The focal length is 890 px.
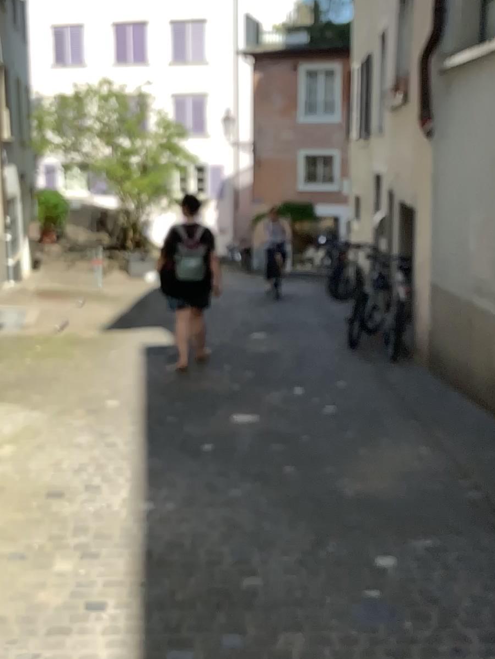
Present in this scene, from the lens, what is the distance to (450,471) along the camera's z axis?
4.92 metres

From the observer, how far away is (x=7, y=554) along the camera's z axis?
12.5 ft

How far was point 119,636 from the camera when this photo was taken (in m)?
3.06

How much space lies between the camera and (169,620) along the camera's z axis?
3.18 meters

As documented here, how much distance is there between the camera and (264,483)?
4.78 metres

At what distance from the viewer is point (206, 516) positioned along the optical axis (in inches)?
168

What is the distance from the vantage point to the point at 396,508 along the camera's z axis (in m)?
4.37

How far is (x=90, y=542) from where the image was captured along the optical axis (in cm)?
394
